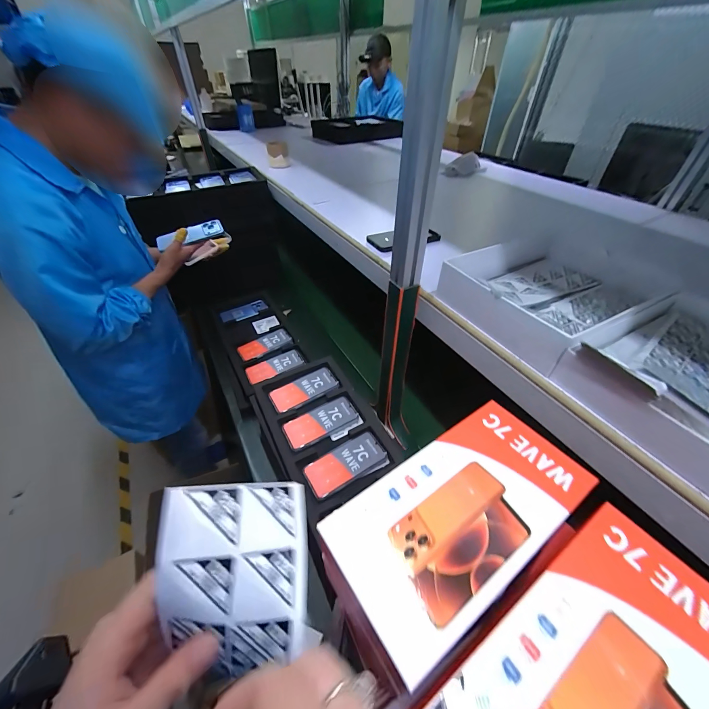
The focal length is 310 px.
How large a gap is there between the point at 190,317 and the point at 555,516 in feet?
5.207

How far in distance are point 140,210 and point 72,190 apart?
1.457ft

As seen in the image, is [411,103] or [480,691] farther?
[411,103]

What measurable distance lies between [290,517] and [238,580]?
4.3 cm

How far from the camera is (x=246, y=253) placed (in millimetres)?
1353

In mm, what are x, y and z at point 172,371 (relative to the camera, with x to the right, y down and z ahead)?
(-521, 49, 896)

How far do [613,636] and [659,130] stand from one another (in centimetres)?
226.3

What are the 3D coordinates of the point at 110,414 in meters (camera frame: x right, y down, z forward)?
(-0.695, 0.172, 0.894)

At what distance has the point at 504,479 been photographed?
8.86 inches

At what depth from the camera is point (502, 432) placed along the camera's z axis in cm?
25.5

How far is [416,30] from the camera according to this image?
352 millimetres

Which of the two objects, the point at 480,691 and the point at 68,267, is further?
the point at 68,267

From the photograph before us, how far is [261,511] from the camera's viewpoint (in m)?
0.204

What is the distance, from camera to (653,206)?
3.165 feet

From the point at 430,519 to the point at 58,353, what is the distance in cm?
91.6

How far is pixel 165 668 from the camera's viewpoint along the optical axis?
0.577 ft

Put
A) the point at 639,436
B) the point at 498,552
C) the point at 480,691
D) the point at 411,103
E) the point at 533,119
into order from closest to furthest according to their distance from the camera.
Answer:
1. the point at 480,691
2. the point at 498,552
3. the point at 639,436
4. the point at 411,103
5. the point at 533,119

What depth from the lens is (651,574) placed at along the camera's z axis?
0.611 feet

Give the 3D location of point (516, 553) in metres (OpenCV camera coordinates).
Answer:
(0.099, 0.121, 0.192)

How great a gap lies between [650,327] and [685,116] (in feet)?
5.943

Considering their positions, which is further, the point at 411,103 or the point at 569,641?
the point at 411,103

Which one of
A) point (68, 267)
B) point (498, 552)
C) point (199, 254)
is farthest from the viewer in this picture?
point (199, 254)

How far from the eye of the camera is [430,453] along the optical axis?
0.242 meters
